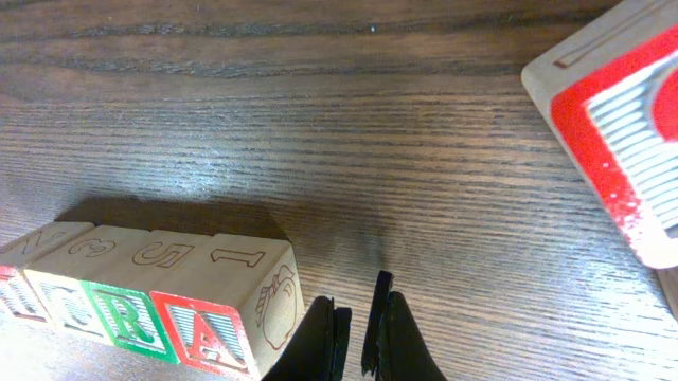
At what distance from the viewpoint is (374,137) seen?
86 millimetres

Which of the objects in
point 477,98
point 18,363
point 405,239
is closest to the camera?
point 477,98

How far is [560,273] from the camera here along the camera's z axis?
85 mm

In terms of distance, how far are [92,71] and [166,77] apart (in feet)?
0.097

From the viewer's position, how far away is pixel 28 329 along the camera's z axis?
0.727ft

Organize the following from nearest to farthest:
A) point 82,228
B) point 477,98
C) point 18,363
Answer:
1. point 477,98
2. point 82,228
3. point 18,363

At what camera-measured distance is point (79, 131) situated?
12.2 cm

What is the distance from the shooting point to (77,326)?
12.3 cm

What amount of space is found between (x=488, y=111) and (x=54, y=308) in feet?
0.510

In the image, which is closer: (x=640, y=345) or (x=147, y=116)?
(x=640, y=345)

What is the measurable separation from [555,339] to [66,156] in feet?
0.581

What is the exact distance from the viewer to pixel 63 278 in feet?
0.365

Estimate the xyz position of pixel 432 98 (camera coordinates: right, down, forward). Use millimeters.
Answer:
(22, -21, 78)

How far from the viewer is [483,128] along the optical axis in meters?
0.077

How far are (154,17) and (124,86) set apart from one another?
26 millimetres

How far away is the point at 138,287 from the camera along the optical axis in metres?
0.100

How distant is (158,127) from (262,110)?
0.040m

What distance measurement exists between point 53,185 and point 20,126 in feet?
0.083

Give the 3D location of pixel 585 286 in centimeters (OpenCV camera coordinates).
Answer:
(6.2, 2.4, 8.5)

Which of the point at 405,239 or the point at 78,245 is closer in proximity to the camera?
the point at 405,239

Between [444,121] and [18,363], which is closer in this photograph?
[444,121]

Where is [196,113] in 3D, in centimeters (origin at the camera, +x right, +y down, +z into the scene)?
(-4.1, -2.2, 10.2)

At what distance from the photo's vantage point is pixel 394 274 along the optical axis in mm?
103
